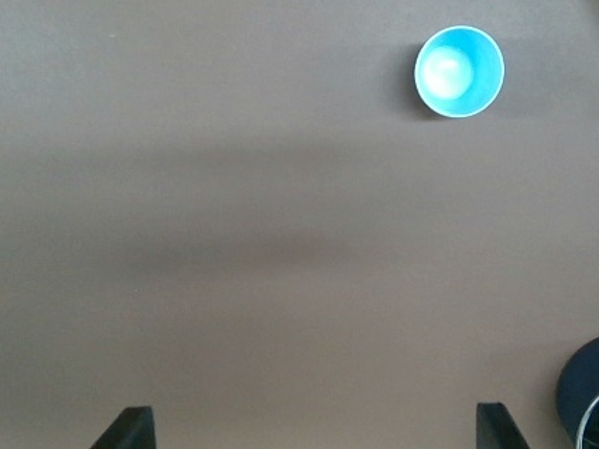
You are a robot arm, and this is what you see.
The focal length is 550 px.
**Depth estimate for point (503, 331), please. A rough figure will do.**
About 60 centimetres from the camera.

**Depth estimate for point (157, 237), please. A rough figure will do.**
About 62 centimetres from the camera.

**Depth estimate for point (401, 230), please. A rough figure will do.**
About 58 centimetres from the camera.

